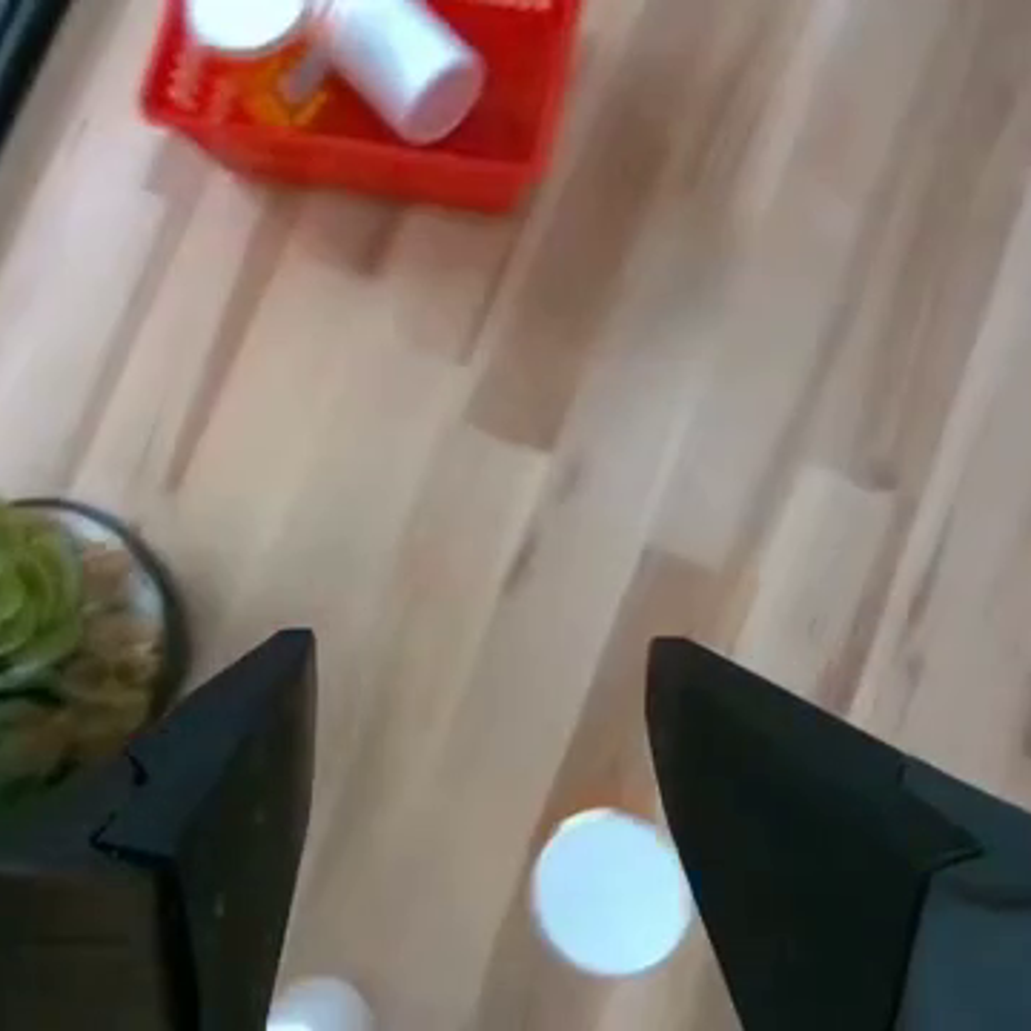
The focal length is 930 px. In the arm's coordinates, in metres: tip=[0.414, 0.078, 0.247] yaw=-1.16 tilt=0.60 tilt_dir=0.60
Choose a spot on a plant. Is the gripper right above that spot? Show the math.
Plant: at (12, 697)
Where the gripper would land: (526, 729)
Error right in the picture ≈ -0.150 m
Error up in the picture ≈ 0.007 m
Picture right, in the arm's axes = (cos(yaw), sin(yaw)) = (cos(-1.16), sin(-1.16)) = (0.399, -0.917)
Picture up, in the arm's axes = (-sin(yaw), cos(yaw)) = (0.917, 0.399)
Move = error right * picture right + error up * picture up = -0.150 * (0.399, -0.917) + 0.007 * (0.917, 0.399) = (-0.053, 0.140) m
Goal = tip + move = (0.414, 0.078) + (-0.053, 0.140) = (0.361, 0.218) m
Distance to move = sqrt((-0.053)^2 + 0.140^2) = 0.150 m
Lined up (within 0.02 m)? 0.150 >= 0.02, so no
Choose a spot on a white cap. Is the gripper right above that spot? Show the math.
White cap: at (611, 889)
Where the gripper would land: (526, 729)
Error right in the picture ≈ 0.024 m
Error up in the picture ≈ -0.048 m
Picture right, in the arm's axes = (cos(yaw), sin(yaw)) = (cos(-1.16), sin(-1.16)) = (0.399, -0.917)
Picture up, in the arm's axes = (-sin(yaw), cos(yaw)) = (0.917, 0.399)
Move = error right * picture right + error up * picture up = 0.024 * (0.399, -0.917) + (-0.048) * (0.917, 0.399) = (-0.034, -0.041) m
Goal = tip + move = (0.414, 0.078) + (-0.034, -0.041) = (0.380, 0.037) m
Distance to move = sqrt((-0.034)^2 + (-0.041)^2) = 0.053 m
Lined up (within 0.02 m)? 0.053 >= 0.02, so no
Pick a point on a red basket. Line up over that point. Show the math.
Red basket: at (279, 141)
Where the gripper would land: (526, 729)
Error right in the picture ≈ -0.083 m
Error up in the picture ≈ 0.208 m
Picture right, in the arm's axes = (cos(yaw), sin(yaw)) = (cos(-1.16), sin(-1.16)) = (0.399, -0.917)
Picture up, in the arm's axes = (-sin(yaw), cos(yaw)) = (0.917, 0.399)
Move = error right * picture right + error up * picture up = -0.083 * (0.399, -0.917) + 0.208 * (0.917, 0.399) = (0.158, 0.159) m
Goal = tip + move = (0.414, 0.078) + (0.158, 0.159) = (0.572, 0.237) m
Distance to move = sqrt(0.158^2 + 0.159^2) = 0.224 m
Lined up before the move (within 0.02 m)? 0.224 >= 0.02, so no
